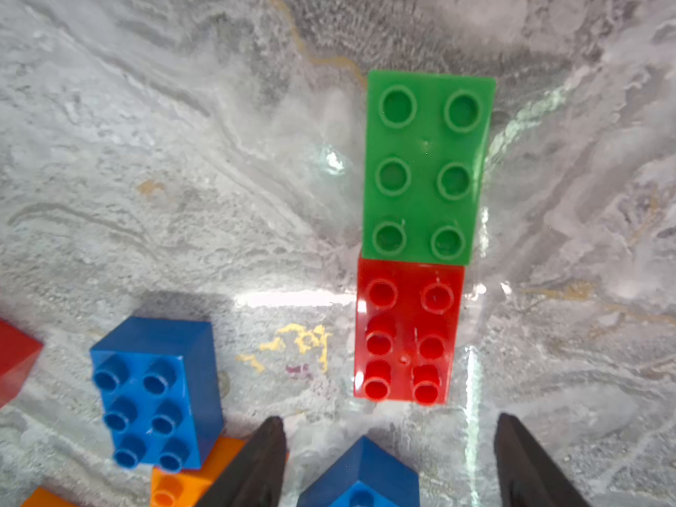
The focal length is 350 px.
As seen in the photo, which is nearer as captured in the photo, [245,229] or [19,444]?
[245,229]

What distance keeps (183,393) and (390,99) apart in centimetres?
11.4

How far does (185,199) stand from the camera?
12.8 cm

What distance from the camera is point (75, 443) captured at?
18.0cm

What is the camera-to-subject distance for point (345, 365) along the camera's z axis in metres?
0.143

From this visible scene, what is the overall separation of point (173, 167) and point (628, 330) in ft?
0.552

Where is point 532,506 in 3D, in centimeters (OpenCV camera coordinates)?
(3.6, 4.3, 6.3)

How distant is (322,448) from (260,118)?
12.9 centimetres

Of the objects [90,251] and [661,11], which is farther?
[90,251]

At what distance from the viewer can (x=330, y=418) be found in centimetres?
15.4

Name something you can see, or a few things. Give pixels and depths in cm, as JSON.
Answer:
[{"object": "desk", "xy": [100, 116], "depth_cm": 12.2}]

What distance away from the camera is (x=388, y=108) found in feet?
0.282

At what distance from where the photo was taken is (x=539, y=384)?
13.2 centimetres

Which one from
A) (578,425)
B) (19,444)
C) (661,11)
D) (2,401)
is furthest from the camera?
(19,444)

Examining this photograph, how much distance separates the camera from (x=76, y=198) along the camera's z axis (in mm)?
134

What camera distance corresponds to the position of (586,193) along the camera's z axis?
4.07 inches

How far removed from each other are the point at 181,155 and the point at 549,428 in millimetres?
169

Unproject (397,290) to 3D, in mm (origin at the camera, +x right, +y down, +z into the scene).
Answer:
(17, 9, 99)
